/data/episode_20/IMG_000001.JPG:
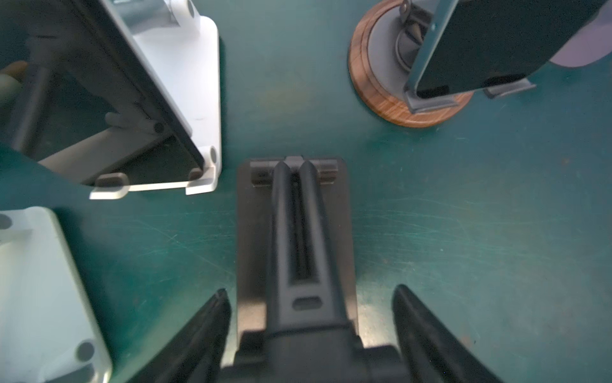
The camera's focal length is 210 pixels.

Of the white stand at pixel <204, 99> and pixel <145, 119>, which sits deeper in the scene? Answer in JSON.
{"estimate": "white stand at pixel <204, 99>"}
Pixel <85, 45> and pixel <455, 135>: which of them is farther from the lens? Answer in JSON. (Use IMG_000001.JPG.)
{"estimate": "pixel <455, 135>"}
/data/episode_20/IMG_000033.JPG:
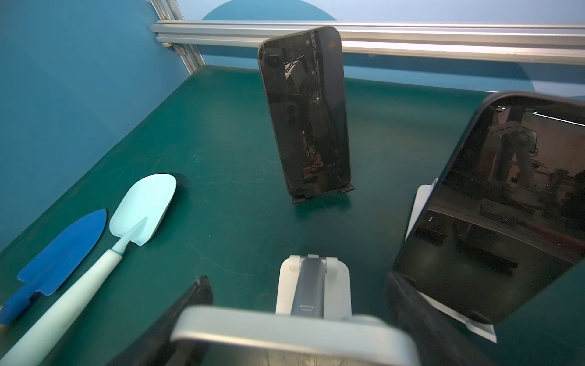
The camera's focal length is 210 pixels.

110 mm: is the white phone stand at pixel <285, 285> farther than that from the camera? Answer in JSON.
{"estimate": true}
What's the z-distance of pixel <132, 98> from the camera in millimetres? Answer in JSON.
{"estimate_mm": 394}
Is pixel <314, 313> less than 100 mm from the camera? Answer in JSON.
{"estimate": false}
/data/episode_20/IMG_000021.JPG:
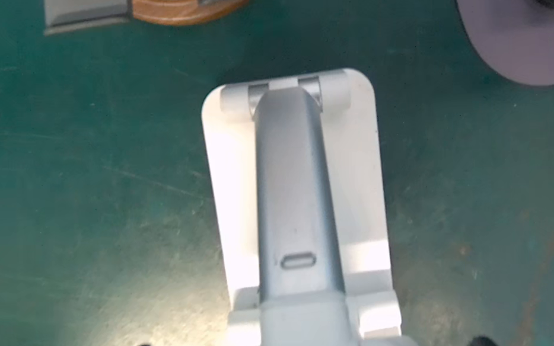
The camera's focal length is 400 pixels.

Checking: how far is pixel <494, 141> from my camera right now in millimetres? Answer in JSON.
{"estimate_mm": 155}
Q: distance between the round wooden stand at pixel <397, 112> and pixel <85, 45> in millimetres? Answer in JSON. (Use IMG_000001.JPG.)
{"estimate_mm": 151}
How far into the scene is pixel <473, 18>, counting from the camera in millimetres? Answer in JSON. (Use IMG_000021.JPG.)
{"estimate_mm": 144}
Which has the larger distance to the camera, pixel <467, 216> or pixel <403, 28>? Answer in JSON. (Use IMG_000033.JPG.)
{"estimate": "pixel <403, 28>"}
